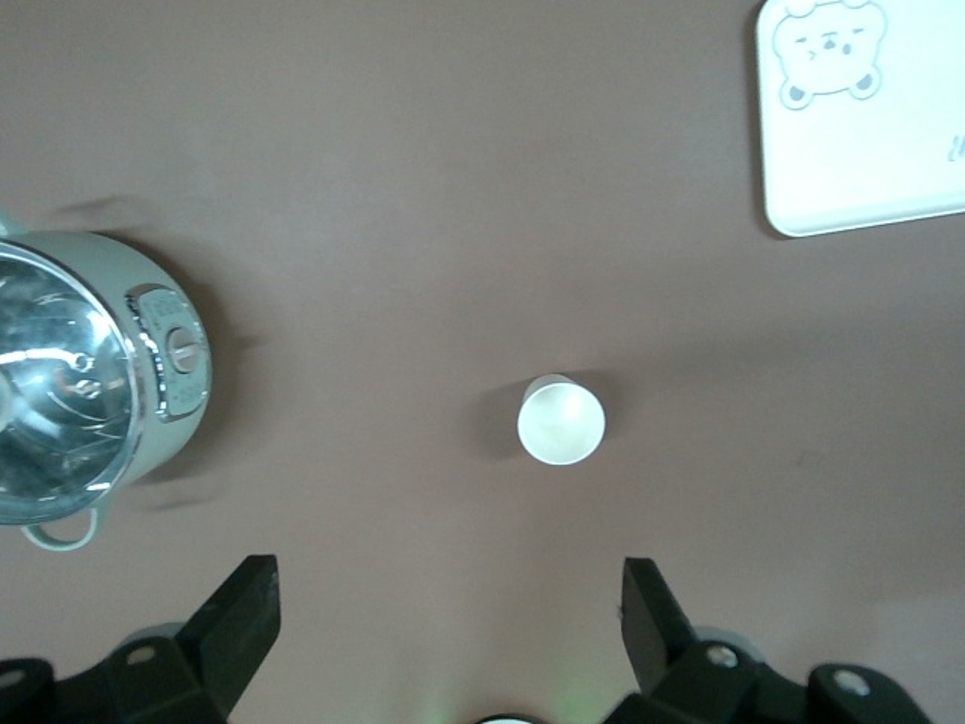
Let's figure out how wide the cup @ [561, 423] is. [metres] 0.077 metres
Looking at this photo, what's the depth of the cream bear-printed tray (metres)? 0.538 metres
what is distance of the cup @ [561, 423] to the camera
[metres] 0.526 metres
